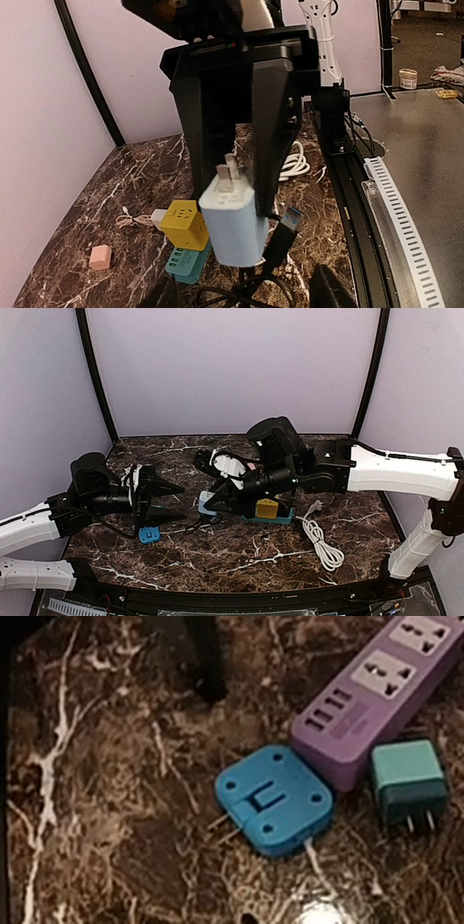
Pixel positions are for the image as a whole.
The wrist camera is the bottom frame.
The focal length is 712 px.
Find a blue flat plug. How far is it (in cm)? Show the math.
Pixel: (274, 801)
Endpoints: (239, 827), (312, 772)
Size in the image = sqrt((312 - 239)^2 + (827 - 772)^2) = 91 px
Actual size: about 5.7 cm
Depth = focal length * actual size / size in the image = 712 * 5.7 / 91 = 44.6 cm
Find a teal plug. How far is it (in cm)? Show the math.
Pixel: (409, 784)
Endpoints: (401, 743), (418, 826)
Size in the image = sqrt((418 - 401)^2 + (826 - 743)^2) = 85 px
Actual size: about 5.3 cm
Depth = focal length * actual size / size in the image = 712 * 5.3 / 85 = 44.4 cm
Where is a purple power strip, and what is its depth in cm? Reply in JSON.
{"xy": [380, 675], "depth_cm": 47.3}
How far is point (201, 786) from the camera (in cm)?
45.8
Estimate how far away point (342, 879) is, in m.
0.413
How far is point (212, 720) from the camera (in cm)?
49.2
